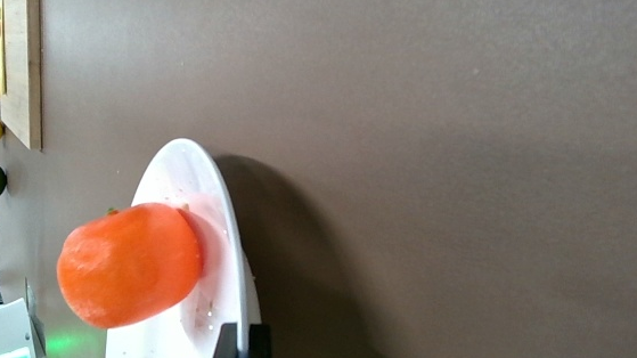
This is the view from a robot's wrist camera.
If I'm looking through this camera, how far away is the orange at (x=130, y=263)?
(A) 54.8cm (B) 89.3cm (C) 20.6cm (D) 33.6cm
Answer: (C) 20.6cm
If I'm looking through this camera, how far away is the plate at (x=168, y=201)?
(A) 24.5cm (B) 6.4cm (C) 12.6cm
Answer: (A) 24.5cm
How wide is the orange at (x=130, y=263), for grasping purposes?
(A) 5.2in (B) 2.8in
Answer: (B) 2.8in
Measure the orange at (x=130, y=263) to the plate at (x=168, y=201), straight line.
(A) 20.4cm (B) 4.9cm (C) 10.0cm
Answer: (B) 4.9cm
